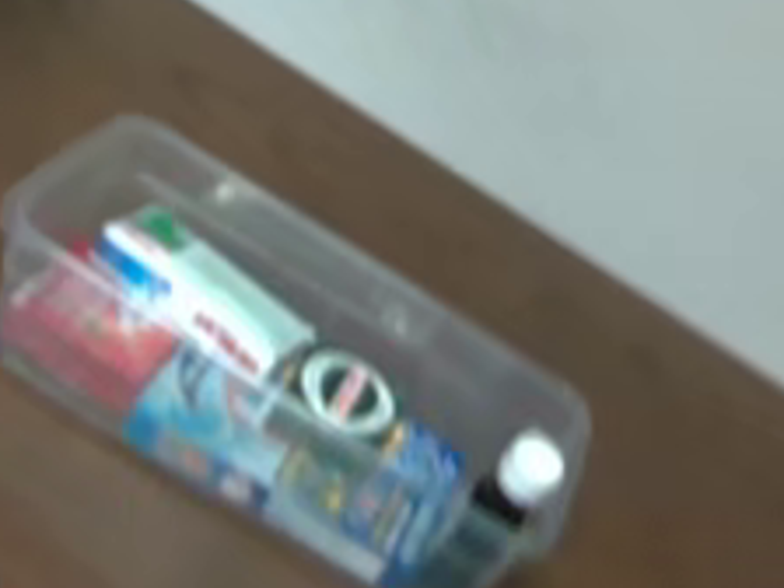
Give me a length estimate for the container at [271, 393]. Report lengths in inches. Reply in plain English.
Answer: Probably 12.6 in.
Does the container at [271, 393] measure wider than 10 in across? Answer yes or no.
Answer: no
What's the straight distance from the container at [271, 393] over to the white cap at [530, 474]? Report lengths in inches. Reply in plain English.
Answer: Looks like 5.4 in.
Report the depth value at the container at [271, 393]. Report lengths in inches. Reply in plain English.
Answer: Around 22.3 in.
